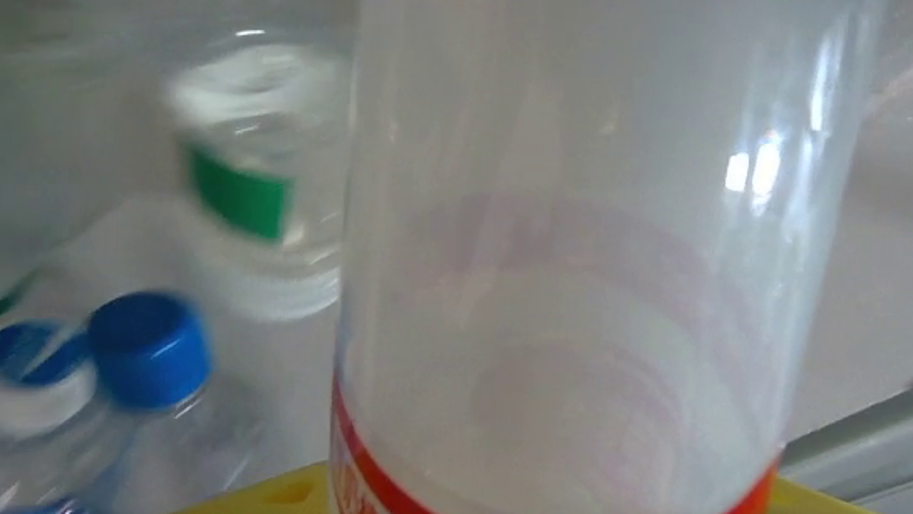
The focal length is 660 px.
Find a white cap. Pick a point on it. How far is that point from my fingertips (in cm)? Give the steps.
Where the fingertips would meet: at (530, 499), depth ≈ 9.4 cm
White cap: at (42, 374), depth ≈ 18.8 cm
Ahead = object depth - fingertip depth = 18.8 - 9.4 = 9.4 cm
Right of the fingertips ≈ -13.9 cm
Down from the fingertips ≈ -0.2 cm
Distance = √(ahead² + right² + down²) = √(9.4² + (-13.9)² + (-0.2)²) = 16.8 cm
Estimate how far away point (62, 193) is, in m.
0.200
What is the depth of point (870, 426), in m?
0.165
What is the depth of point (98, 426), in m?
0.198
